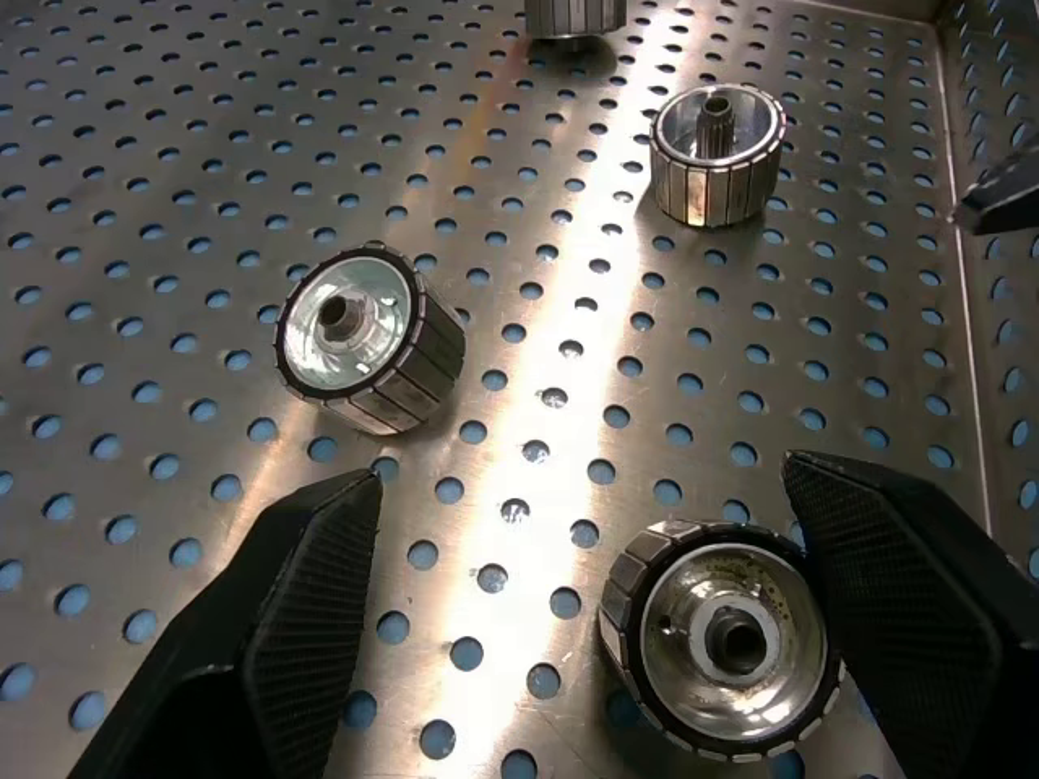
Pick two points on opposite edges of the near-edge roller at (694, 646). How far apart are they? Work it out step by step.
True size ~ 3.2 cm
Edges: (619, 674), (815, 602)
Size in the image = sqrt((815 - 619)**2 + (674 - 602)**2) = 209 px
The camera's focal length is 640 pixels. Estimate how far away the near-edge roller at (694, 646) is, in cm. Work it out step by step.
Distance = focal length * true size / size in the image = 640 * 3.2 / 209 = 9.8 cm
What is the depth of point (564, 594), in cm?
12.3
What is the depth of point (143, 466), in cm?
13.2
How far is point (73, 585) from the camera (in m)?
0.12
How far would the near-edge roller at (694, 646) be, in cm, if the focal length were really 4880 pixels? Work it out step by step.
Distance = focal length * true size / size in the image = 4880 * 3.2 / 209 = 74.7 cm
